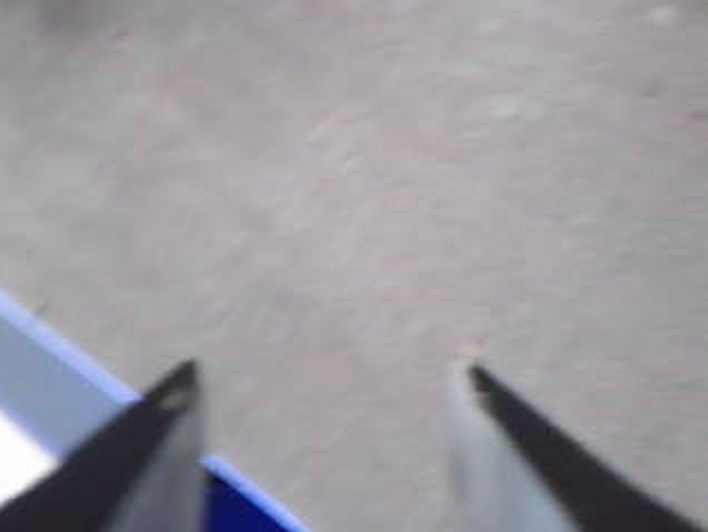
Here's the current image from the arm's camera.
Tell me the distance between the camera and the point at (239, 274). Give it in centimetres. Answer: 48.2 cm.
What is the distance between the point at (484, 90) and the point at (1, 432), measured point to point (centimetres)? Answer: 28.4 cm.
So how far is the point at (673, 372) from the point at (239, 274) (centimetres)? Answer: 20.0 cm.
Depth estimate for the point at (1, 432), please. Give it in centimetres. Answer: 48.2 cm.
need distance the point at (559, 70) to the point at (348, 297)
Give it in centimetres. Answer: 14.9 cm.
